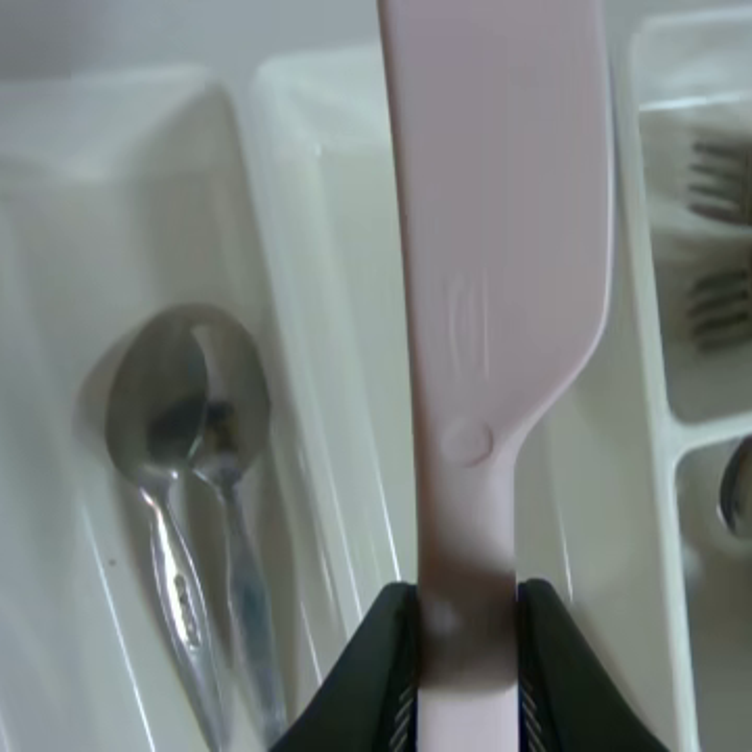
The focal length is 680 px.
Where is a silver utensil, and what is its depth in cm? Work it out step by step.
Pixel: (232, 445)
Endpoints: (225, 317), (245, 671)
Span in the image = √((245 − 225)² + (671 − 317)²) = 355 px
Physical span ≈ 10.5 cm
Depth = focal length × physical span ÷ span in the image = 680 × 10.5 ÷ 355 = 20.1 cm
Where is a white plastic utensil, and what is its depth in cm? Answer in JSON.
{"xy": [498, 354], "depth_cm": 7.7}
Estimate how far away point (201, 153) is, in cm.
16.8
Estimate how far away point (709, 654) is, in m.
0.225
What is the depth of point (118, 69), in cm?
13.0
